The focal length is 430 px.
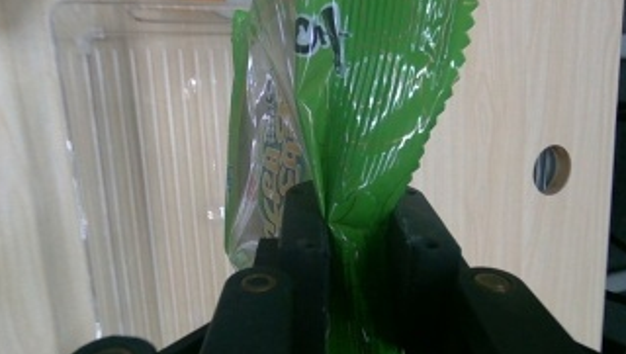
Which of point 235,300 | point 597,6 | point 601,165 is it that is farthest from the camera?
point 601,165

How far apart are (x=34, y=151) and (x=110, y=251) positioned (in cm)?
8.0

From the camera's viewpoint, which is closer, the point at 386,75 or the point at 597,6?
the point at 386,75

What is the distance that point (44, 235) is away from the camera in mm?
276

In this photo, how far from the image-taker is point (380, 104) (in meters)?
0.08

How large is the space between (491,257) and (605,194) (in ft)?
0.50

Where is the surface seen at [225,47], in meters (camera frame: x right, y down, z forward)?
(-0.061, -0.090, 0.299)

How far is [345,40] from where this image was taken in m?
0.08

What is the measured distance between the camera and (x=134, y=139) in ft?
0.94

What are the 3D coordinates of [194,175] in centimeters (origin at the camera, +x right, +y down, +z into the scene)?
(-8.4, -0.1, 30.3)

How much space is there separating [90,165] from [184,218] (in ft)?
0.23

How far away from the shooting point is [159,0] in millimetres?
281

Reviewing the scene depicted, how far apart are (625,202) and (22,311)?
1.46 m

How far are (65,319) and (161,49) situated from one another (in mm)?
196

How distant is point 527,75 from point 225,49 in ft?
0.89

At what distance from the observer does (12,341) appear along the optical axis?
27.7 cm

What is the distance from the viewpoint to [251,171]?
0.16m

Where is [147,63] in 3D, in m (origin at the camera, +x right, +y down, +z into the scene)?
(-0.110, -0.075, 0.284)

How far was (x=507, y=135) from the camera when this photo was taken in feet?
1.28

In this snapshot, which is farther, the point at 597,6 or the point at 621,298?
the point at 621,298

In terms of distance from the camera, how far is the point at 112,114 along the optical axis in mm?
281

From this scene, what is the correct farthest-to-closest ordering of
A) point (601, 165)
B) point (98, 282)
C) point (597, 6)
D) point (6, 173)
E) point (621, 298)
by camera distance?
point (621, 298), point (601, 165), point (597, 6), point (98, 282), point (6, 173)
